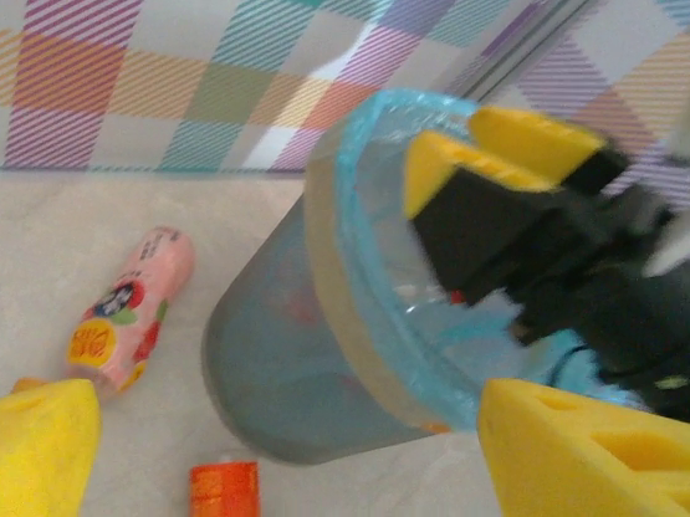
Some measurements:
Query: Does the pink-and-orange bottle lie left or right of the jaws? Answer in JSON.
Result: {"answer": "left"}
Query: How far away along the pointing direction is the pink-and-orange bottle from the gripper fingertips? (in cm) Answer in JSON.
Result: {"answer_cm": 24.4}
